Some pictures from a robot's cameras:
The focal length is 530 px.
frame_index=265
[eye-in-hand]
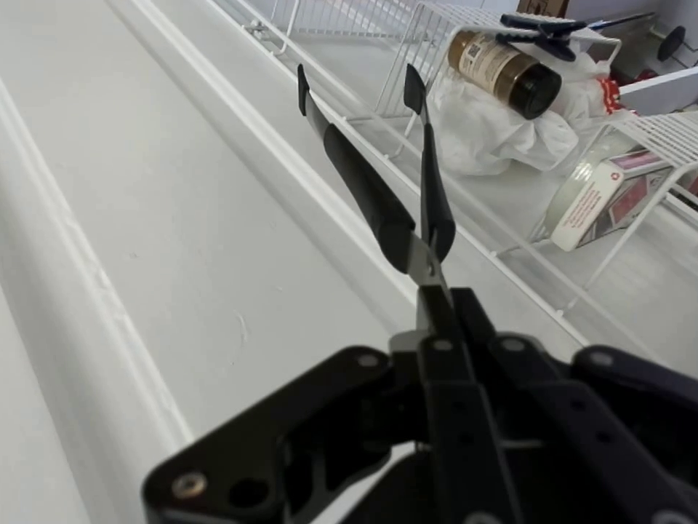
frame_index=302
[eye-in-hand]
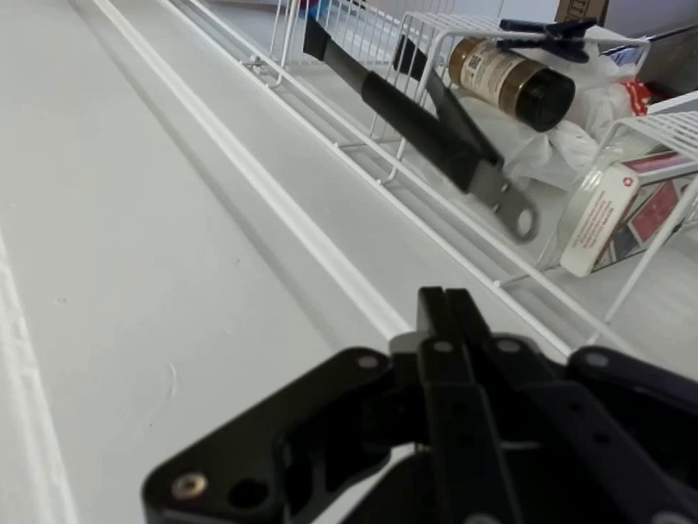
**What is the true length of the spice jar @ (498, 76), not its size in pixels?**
10.8 centimetres

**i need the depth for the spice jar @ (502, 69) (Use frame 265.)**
46.5 centimetres

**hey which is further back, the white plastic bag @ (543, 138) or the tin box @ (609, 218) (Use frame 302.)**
the white plastic bag

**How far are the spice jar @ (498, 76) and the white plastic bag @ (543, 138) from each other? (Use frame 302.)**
6.0 centimetres

